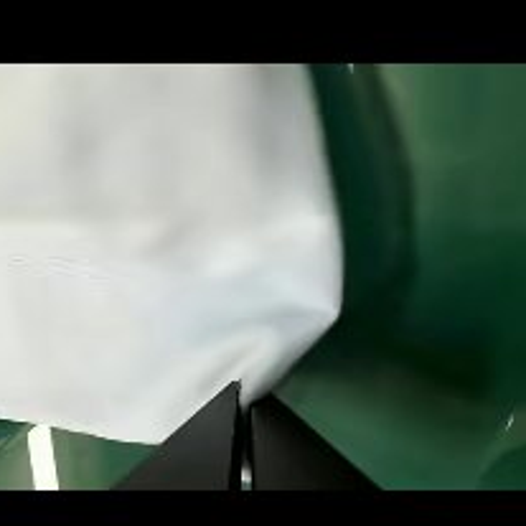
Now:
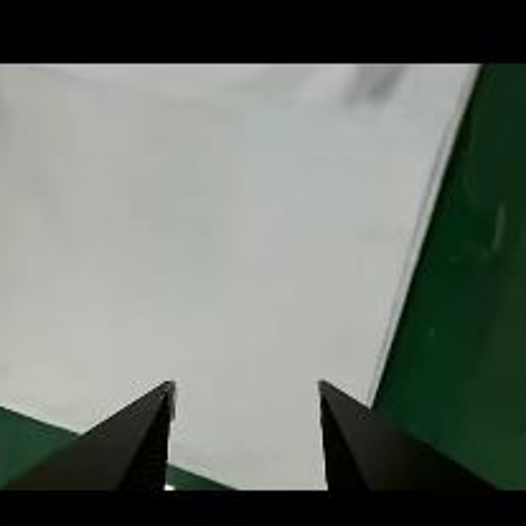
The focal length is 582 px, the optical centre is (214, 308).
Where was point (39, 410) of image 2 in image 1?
out of view
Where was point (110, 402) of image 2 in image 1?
out of view
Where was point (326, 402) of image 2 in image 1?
on the gripper
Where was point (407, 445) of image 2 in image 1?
on the gripper
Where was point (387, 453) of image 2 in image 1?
on the gripper
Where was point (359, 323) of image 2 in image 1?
out of view
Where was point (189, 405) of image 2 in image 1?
out of view
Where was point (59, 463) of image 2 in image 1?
on the gripper
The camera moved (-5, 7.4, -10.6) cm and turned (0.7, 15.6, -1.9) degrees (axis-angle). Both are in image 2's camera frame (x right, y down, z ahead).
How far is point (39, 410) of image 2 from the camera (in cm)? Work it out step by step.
Match in image 1: out of view, so can't triangulate
Estimated depth ≈ 38.3 cm
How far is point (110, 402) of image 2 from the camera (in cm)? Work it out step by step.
Match in image 1: out of view, so can't triangulate
Estimated depth ≈ 36.5 cm
